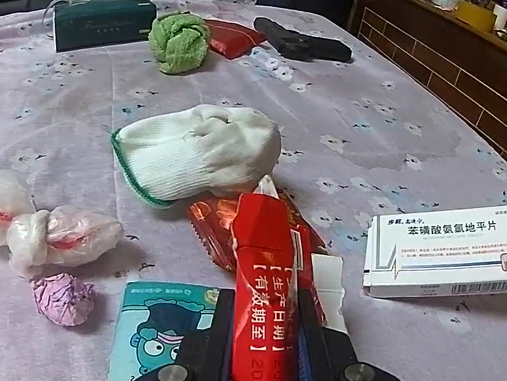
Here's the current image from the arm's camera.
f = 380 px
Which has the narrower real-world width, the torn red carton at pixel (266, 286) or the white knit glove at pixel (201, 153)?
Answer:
torn red carton
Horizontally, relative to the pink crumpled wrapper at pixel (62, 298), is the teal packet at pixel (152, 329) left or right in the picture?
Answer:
right
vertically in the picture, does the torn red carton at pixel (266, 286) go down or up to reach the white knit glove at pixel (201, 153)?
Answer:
up
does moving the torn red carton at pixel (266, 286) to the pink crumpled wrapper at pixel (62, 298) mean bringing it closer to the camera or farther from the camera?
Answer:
farther
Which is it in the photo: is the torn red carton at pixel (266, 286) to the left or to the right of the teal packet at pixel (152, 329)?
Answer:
right
